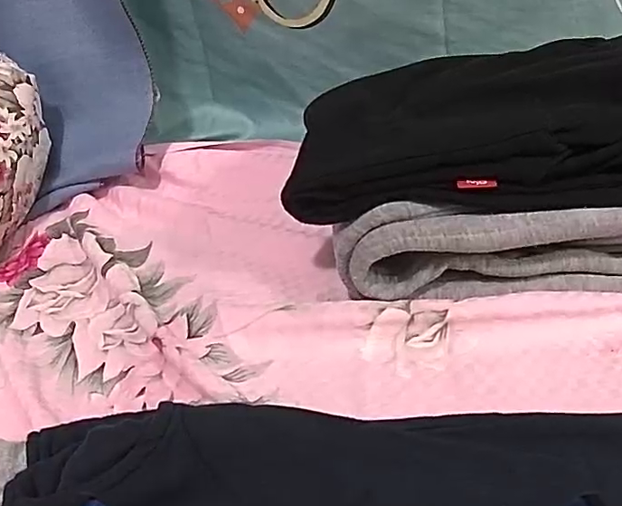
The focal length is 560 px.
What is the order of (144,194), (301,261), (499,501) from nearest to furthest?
1. (499,501)
2. (301,261)
3. (144,194)

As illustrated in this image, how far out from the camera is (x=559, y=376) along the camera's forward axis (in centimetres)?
25.8

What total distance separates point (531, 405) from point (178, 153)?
37.1cm

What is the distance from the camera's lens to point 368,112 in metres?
0.322

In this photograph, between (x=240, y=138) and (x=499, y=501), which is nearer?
(x=499, y=501)

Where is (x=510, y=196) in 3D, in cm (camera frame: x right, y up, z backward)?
(10.7, 3.3, -28.8)

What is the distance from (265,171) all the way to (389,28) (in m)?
0.174

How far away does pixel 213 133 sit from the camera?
57.6 centimetres

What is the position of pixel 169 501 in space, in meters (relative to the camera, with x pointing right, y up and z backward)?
(-0.058, -0.097, -0.202)

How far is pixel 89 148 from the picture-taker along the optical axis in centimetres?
48.5

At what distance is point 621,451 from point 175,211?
14.22 inches

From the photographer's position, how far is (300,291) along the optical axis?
34.6cm

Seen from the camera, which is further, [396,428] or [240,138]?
[240,138]

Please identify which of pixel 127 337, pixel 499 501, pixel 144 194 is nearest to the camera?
pixel 499 501

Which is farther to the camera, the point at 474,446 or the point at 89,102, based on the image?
the point at 89,102

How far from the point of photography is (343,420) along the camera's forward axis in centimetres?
23.5

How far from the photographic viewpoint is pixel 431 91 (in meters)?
0.337

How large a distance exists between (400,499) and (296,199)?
0.540 ft

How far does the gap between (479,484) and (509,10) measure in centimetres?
40.5

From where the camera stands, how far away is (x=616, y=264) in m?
0.299

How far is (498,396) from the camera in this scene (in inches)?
9.97

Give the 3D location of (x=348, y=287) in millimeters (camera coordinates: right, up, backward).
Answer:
(21, -19, -317)

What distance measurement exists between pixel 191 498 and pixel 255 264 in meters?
0.191
